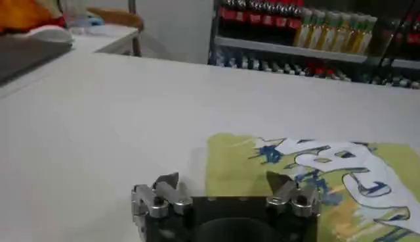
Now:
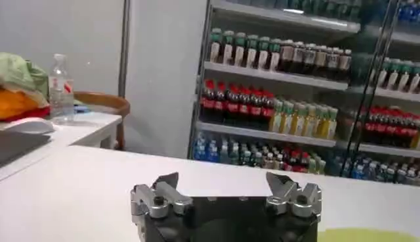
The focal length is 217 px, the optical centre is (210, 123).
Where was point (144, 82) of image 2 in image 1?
out of view
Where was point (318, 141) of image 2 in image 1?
[347, 57]
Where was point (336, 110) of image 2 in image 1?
[374, 20]
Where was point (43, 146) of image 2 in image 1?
[67, 54]
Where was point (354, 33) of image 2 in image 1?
out of view
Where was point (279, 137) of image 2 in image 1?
[303, 53]
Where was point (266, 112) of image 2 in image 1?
[292, 23]
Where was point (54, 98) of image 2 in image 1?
[66, 5]
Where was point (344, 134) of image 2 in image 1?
[378, 48]
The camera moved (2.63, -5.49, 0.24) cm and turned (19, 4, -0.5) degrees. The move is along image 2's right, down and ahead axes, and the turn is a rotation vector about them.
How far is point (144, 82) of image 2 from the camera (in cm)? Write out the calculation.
In image 1: out of view, so can't triangulate
Depth ≈ 181.0 cm
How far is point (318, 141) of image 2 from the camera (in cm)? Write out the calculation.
In image 1: (347, 57)
Lens distortion: small
Corrected for the turn = (347, 57) rotated by (-19, -4, 0.5) degrees = (322, 133)
Shift in y = 133 - 141 = -8 px, too small to triangulate
Depth ≈ 134.0 cm
